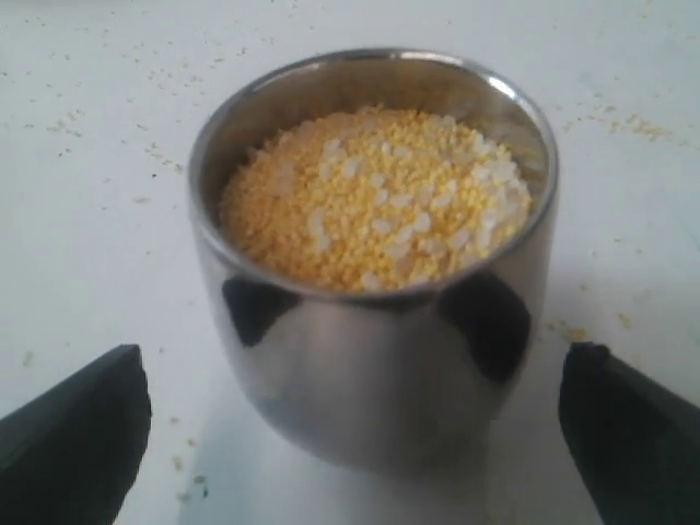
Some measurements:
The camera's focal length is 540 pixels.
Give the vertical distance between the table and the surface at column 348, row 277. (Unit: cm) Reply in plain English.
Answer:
It's 6.8 cm up.
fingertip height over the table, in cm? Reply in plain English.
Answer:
I'd estimate 2.9 cm.
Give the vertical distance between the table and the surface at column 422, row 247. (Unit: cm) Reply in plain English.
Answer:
It's 6.8 cm up.
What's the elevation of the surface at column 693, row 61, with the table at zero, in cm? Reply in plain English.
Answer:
Its height is 0.0 cm.
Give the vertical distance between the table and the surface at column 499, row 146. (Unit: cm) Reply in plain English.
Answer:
Its height is 6.6 cm.
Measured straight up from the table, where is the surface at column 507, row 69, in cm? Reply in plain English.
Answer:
Its height is 0.0 cm.
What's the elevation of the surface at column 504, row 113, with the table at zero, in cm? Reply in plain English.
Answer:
Its height is 7.1 cm.
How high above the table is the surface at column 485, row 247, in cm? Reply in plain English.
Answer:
Its height is 6.7 cm.
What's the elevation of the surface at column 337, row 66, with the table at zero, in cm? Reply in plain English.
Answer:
Its height is 7.6 cm.
